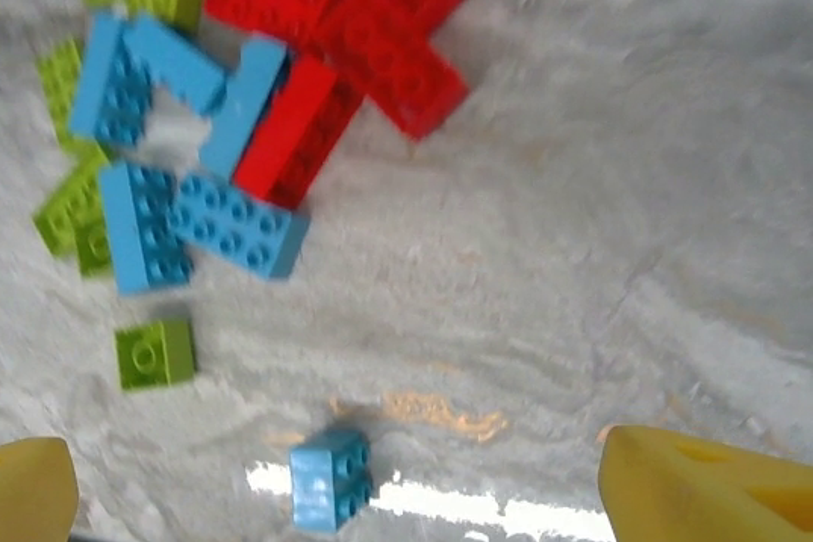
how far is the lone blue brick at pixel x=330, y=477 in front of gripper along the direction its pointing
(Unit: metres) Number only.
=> 0.10
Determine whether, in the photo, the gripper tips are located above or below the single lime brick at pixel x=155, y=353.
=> below
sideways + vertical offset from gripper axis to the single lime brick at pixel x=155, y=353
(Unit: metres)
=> 0.08 to the left, then 0.10 down
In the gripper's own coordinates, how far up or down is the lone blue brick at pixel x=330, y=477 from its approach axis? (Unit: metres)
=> 0.11 down
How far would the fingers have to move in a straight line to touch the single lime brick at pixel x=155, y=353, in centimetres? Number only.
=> 21
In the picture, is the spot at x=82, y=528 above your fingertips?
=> no
